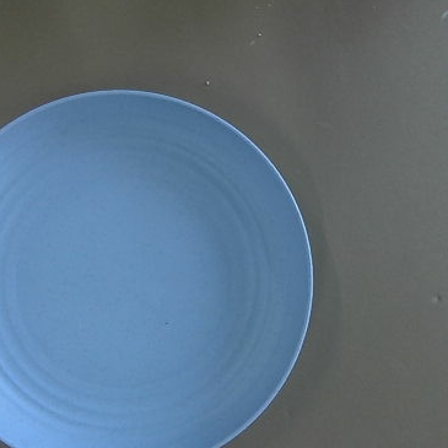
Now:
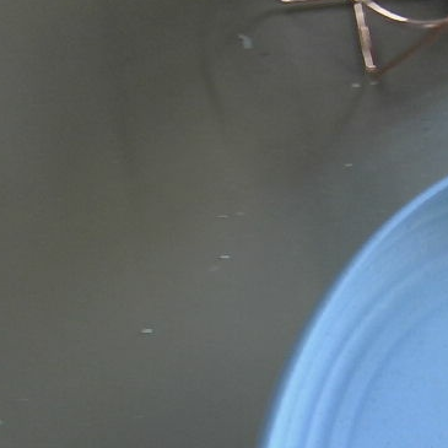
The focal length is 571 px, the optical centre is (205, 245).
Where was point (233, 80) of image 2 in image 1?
out of view
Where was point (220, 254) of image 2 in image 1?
[258, 31]
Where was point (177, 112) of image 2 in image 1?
out of view
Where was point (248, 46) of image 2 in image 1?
out of view
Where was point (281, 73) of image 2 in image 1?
out of view
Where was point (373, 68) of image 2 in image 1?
out of view
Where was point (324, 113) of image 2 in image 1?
out of view
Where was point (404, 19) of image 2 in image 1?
out of view
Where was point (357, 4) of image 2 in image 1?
out of view
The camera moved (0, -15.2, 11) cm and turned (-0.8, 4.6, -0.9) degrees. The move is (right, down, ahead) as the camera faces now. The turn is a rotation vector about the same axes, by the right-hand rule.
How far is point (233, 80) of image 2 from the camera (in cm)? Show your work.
Same point in image 1: out of view, so can't triangulate
Estimated depth ≈ 28.0 cm
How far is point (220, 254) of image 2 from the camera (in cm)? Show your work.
Same point in image 1: (258, 31)
Lens distortion: small
Corrected for the turn = (258, 31) rotated by (0.8, -4.6, 0.9) degrees = (216, 23)
Shift in y = 23 - 254 = -231 px
Pixels from centre = 23 - 245 = -222 px
Depth = (focal length × move down - pixels from centre × move ahead) / shift = (571 × (-15.2) - (-222) × 11) / (-231) = (-8679.2 - (-2442)) / (-231) = -6237.2 / (-231) = 27.0 cm
